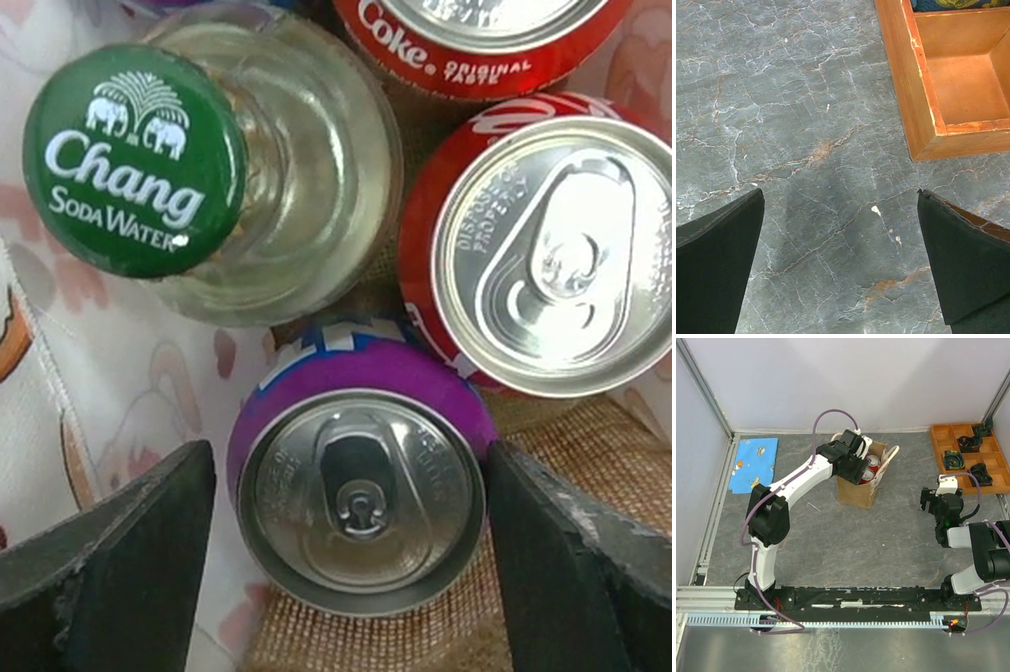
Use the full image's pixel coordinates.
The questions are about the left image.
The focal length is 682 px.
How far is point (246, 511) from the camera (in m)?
0.14
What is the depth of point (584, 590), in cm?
8.4
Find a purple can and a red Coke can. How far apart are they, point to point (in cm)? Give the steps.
Purple can: pixel (361, 502), depth ~ 13.1 cm
Red Coke can: pixel (570, 254), depth ~ 12.4 cm
Difference in the image plane ~ 6.0 cm
Depth difference = 13.1 - 12.4 = 0.7 cm
Distance = sqrt(difference in the image plane**2 + depth difference**2) = sqrt(6.0**2 + 0.7**2) = 6.0 cm
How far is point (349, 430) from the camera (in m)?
0.13
